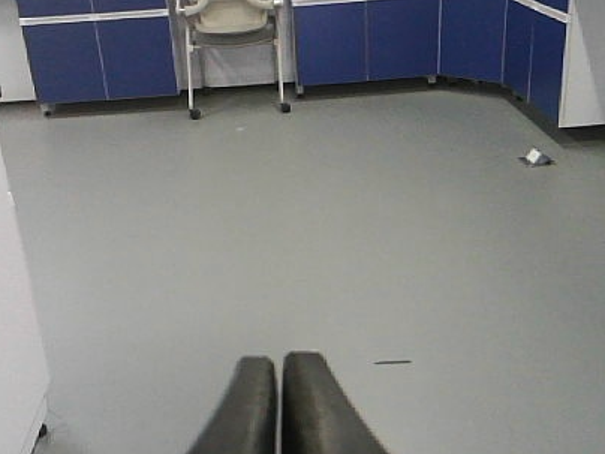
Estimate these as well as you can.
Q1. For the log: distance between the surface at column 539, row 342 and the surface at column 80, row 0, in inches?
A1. 117.9 in

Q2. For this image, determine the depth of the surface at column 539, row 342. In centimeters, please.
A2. Depth: 187.1 cm.

